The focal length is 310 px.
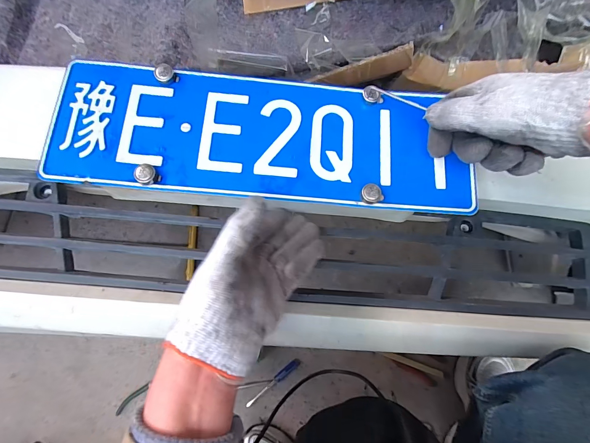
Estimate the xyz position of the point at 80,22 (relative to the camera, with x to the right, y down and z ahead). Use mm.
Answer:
(-478, -443, 699)

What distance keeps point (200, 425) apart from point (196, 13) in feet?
2.535

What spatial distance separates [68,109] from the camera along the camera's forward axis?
322 mm

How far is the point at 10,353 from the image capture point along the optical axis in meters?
0.679

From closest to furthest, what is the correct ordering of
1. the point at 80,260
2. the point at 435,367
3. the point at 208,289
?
1. the point at 208,289
2. the point at 435,367
3. the point at 80,260

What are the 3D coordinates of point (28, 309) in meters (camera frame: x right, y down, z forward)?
(-0.267, 0.088, 0.314)

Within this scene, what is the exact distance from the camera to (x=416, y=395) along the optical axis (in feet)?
2.073

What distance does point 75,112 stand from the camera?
0.322 meters

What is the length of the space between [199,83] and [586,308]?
522 mm

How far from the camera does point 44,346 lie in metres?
0.665

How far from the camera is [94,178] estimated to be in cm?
30.6

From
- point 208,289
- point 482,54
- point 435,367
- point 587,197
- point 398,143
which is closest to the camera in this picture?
point 208,289

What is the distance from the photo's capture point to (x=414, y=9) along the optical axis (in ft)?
2.191

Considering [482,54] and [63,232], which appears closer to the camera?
[63,232]

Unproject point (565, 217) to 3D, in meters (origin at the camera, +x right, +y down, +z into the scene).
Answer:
(0.334, -0.004, 0.388)

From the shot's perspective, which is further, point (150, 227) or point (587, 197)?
point (150, 227)

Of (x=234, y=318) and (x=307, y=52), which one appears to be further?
(x=307, y=52)

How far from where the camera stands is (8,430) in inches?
26.45

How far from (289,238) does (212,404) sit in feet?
0.525

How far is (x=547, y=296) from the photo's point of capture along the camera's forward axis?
627 mm

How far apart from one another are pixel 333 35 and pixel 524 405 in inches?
27.35

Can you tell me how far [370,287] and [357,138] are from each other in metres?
0.390

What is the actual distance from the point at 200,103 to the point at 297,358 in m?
0.528
